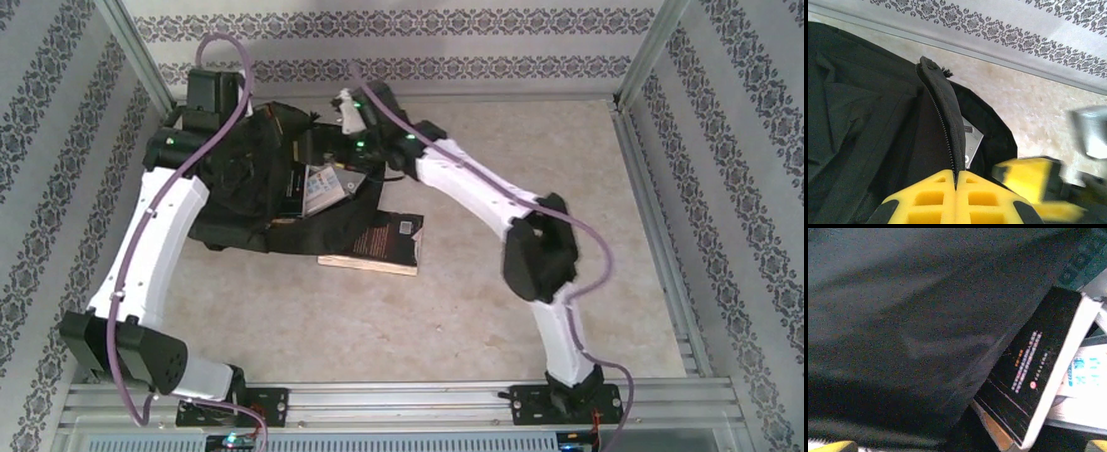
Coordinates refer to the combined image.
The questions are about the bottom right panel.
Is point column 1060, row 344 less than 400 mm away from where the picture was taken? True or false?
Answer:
true
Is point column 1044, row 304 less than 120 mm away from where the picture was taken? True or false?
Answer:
false
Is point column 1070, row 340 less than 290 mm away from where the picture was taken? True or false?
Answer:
true
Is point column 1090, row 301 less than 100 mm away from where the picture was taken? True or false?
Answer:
false
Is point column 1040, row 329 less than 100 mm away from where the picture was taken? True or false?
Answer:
false
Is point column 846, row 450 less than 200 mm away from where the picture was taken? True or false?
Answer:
true
